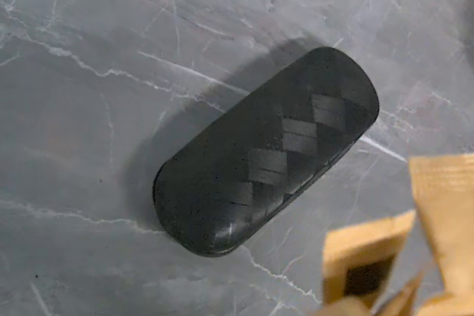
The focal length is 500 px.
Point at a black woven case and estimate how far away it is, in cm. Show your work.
Pixel: (244, 167)
Edges: (229, 110), (301, 193)
Size in pixels = √((301 − 229)² + (193 − 110)²) = 110 px
Real size ≈ 5.7 cm
Depth = focal length × real size ÷ size in pixels = 500 × 5.7 ÷ 110 = 25.9 cm
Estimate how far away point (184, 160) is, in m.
0.253
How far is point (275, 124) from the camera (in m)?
0.277
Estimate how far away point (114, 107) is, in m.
0.282
